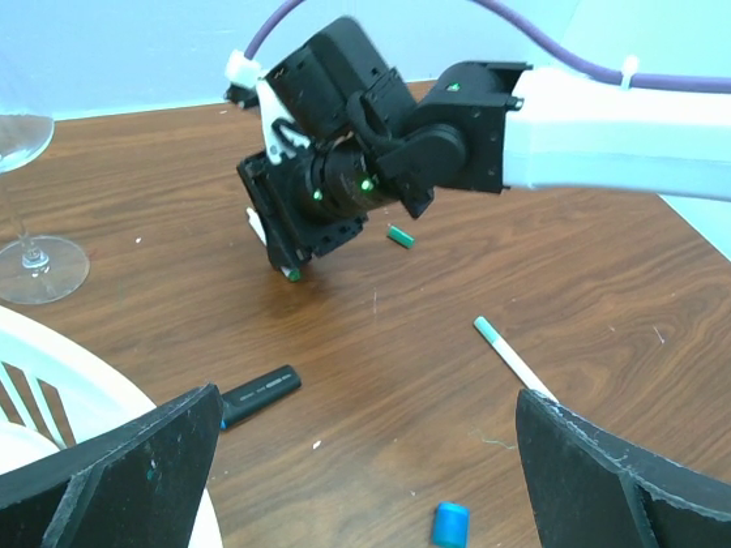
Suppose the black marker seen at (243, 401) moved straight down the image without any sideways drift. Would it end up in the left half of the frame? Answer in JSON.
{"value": "yes"}
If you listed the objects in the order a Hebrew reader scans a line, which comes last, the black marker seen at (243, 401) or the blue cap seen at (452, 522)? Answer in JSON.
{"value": "the black marker"}
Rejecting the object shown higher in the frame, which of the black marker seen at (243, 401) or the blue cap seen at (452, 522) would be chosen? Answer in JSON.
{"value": "the blue cap"}
